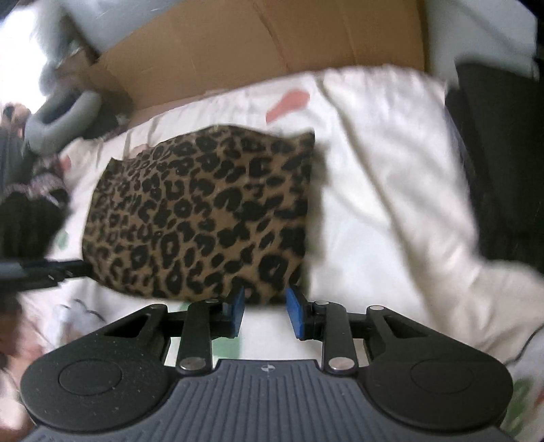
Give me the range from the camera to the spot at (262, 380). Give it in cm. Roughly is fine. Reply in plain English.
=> The z-distance from the camera to the spot at (262, 380) is 5cm.
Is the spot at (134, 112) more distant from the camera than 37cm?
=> yep
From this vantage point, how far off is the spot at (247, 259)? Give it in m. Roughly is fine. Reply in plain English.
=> The spot at (247, 259) has a depth from the camera of 0.19m.
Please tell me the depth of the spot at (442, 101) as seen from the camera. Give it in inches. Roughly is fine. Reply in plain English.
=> The camera sees the spot at (442, 101) at a depth of 8in.
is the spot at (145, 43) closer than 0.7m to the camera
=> yep
